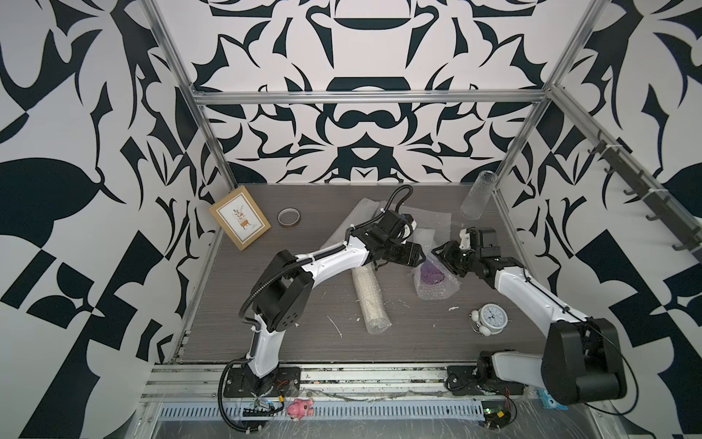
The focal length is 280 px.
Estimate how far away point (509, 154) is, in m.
1.130
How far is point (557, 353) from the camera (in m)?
0.436
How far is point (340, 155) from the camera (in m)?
1.148
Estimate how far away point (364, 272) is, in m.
0.903
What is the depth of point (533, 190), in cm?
102.1
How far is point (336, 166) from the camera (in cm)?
120.5
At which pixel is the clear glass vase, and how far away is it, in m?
(474, 203), 1.090 m
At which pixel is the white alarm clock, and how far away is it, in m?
(491, 319), 0.826 m
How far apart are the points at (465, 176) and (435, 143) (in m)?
0.241
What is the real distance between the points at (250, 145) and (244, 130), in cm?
7.0
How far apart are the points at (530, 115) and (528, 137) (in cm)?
8.6
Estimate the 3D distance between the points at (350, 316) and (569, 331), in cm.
57.6
